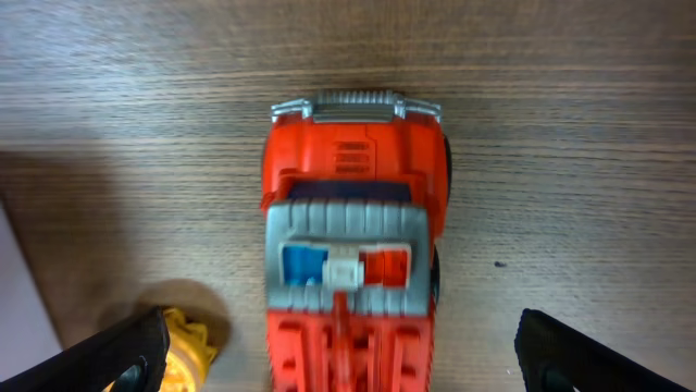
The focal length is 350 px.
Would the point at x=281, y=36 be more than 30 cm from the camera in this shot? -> no
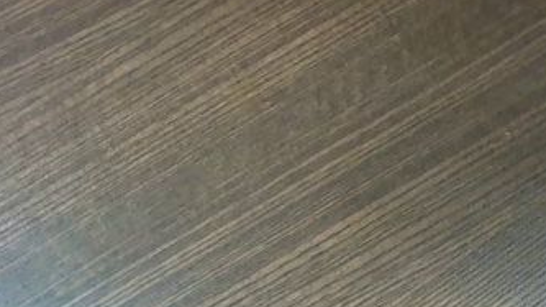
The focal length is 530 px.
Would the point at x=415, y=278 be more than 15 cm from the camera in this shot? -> yes
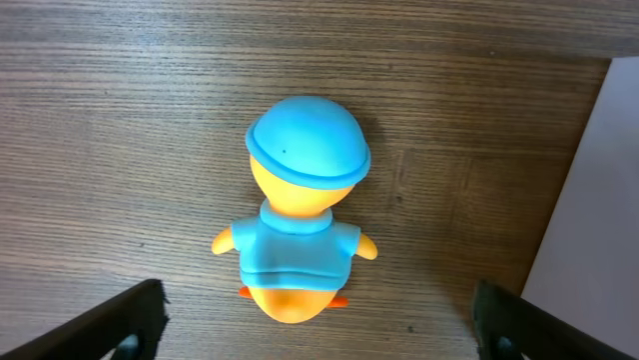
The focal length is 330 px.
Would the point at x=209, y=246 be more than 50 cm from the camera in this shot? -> no
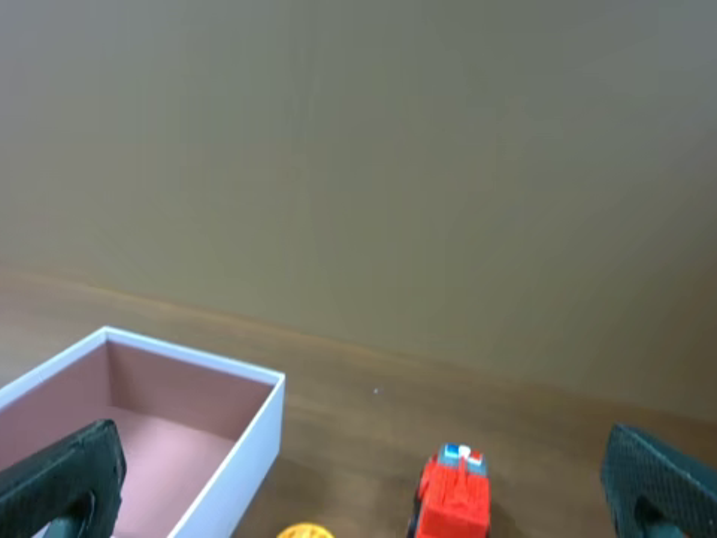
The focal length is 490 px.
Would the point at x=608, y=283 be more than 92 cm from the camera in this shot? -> no
